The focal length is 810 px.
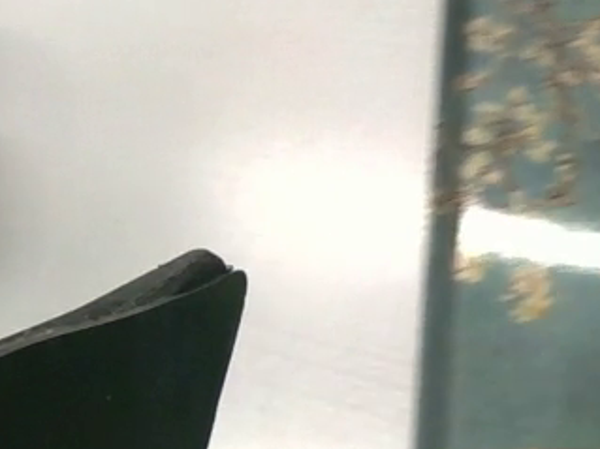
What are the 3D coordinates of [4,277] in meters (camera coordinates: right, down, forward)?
(-0.140, 0.025, 0.438)

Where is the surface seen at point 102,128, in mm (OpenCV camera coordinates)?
(-94, -48, 426)

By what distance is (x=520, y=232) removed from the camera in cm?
34.1

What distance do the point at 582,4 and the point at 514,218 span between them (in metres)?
0.100

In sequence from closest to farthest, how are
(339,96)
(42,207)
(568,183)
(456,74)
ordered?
(568,183)
(456,74)
(339,96)
(42,207)

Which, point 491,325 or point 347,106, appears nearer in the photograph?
point 491,325

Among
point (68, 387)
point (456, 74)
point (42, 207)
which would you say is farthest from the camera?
point (42, 207)

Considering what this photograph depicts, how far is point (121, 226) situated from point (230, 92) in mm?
83

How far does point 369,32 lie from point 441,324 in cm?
13.9

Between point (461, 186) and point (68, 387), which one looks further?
point (461, 186)

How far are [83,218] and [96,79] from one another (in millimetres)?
69

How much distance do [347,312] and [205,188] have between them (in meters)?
0.091

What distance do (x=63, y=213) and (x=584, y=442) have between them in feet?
0.885

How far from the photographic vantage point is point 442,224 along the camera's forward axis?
0.356 m

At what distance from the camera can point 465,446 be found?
13.50 inches

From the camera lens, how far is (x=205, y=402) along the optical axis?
0.460ft

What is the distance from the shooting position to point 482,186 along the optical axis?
1.143 ft

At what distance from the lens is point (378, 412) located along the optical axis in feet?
1.190

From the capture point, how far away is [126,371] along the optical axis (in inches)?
4.33

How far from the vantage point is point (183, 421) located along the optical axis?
130mm

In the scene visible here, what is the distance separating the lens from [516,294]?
0.339 meters

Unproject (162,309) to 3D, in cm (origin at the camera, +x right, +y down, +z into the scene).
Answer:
(-1.8, 1.2, 12.0)

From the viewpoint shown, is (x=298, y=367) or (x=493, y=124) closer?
(x=493, y=124)
